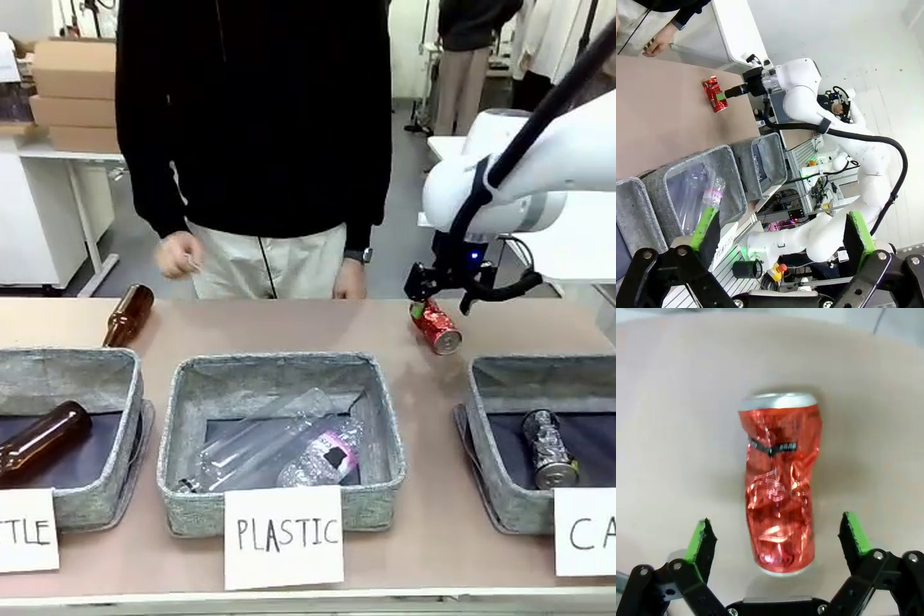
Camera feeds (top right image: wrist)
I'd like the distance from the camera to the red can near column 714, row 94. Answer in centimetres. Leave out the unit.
79.6
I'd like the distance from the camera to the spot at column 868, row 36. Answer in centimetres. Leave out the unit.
313.6
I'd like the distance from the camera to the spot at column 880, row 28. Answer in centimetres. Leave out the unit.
302.3
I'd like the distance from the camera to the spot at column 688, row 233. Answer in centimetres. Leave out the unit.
56.3
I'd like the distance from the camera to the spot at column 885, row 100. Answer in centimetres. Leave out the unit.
329.7
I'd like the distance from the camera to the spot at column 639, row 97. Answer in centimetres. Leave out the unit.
52.4
